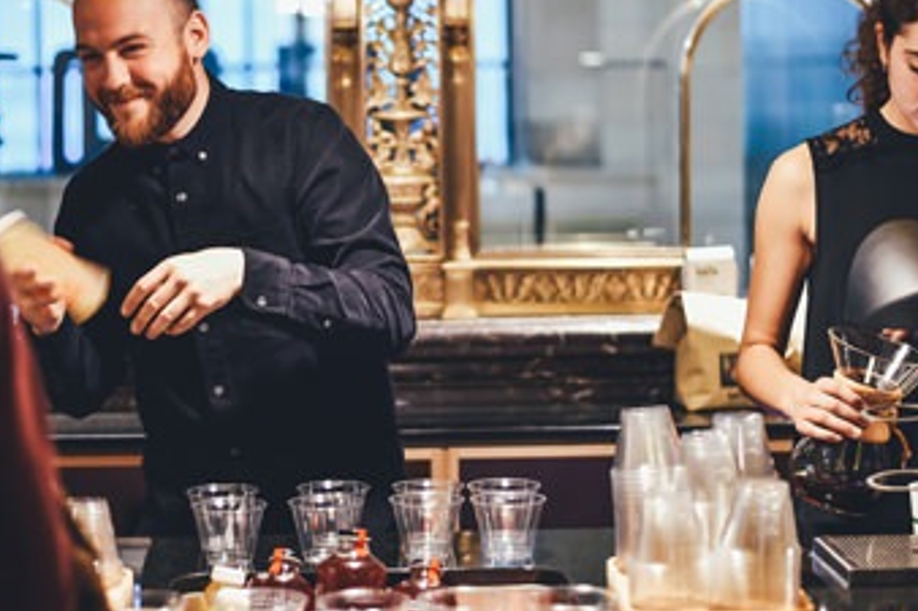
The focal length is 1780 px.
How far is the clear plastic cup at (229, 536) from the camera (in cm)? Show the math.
Opposite edges: (232, 494), (232, 566)
Physical size ≈ 9.7 cm
Size in the image = 566 - 494 = 72 px
Depth = focal length · physical size / size in the image = 1780 · 9.7 / 72 = 239.8 cm
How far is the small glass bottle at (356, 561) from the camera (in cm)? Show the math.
Opposite edges: (317, 568), (387, 568)
Physical size ≈ 8.5 cm
Size in the image = 387 - 317 = 70 px
Depth = focal length · physical size / size in the image = 1780 · 8.5 / 70 = 216.1 cm
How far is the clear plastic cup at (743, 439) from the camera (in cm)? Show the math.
Opposite edges: (744, 410), (744, 477)
Physical size ≈ 8.8 cm
Size in the image = 477 - 410 = 67 px
Depth = focal length · physical size / size in the image = 1780 · 8.8 / 67 = 233.8 cm
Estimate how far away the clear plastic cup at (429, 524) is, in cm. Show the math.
Opposite edges: (444, 483), (444, 566)
Physical size ≈ 11.1 cm
Size in the image = 566 - 483 = 83 px
Depth = focal length · physical size / size in the image = 1780 · 11.1 / 83 = 238.0 cm
